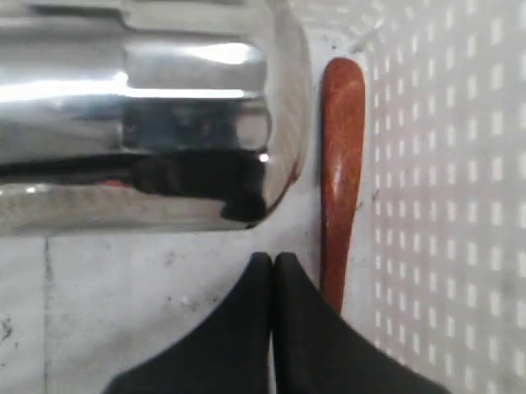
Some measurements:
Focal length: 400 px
**Can I get the width of the brown spoon, in mm? Answer in JSON.**
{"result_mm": 12}

**how long is the brown spoon actually, not in the image
Measure in mm. Answer in JSON.**
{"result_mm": 86}

**How far into the scene is the brown spoon, counting from the camera, in mm? Answer in JSON.**
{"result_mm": 139}

